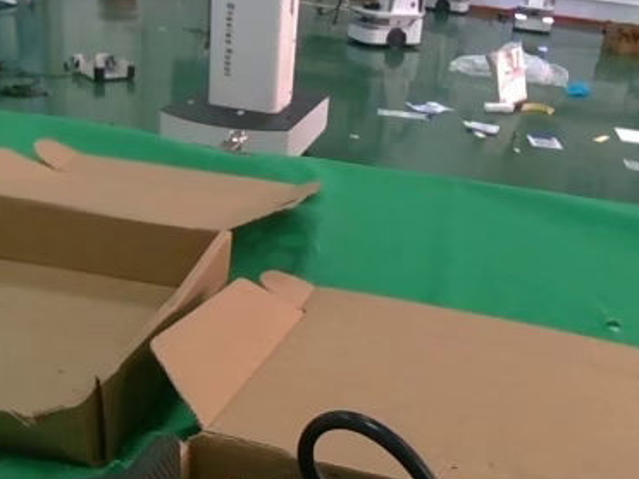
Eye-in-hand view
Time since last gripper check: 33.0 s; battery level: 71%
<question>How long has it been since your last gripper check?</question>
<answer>33.0 s</answer>
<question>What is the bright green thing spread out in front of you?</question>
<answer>It is a green cloth covering the surface under the boxes.</answer>
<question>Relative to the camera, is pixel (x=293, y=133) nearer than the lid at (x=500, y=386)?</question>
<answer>no</answer>
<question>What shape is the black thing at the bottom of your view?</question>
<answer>A curved loop</answer>
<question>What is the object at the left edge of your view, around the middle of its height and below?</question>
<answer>An open cardboard box</answer>
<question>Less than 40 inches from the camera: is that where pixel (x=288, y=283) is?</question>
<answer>yes</answer>
